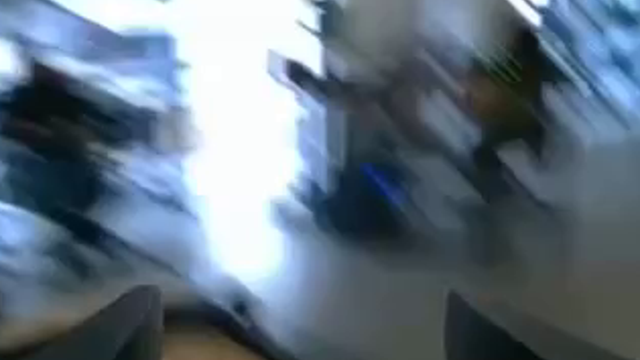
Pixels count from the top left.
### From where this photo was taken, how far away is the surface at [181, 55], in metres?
The surface at [181, 55] appears at a camera distance of 2.825 m.

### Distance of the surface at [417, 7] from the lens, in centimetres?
The z-distance from the camera to the surface at [417, 7] is 226.6 cm.

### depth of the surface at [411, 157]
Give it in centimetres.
The camera sees the surface at [411, 157] at a depth of 235.7 cm.

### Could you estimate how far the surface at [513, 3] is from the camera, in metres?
The camera is separated from the surface at [513, 3] by 2.072 m.

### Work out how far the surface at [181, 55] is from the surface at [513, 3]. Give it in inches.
The real-world distance between the surface at [181, 55] and the surface at [513, 3] is approximately 54.9 in.

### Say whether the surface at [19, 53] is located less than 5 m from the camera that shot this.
yes

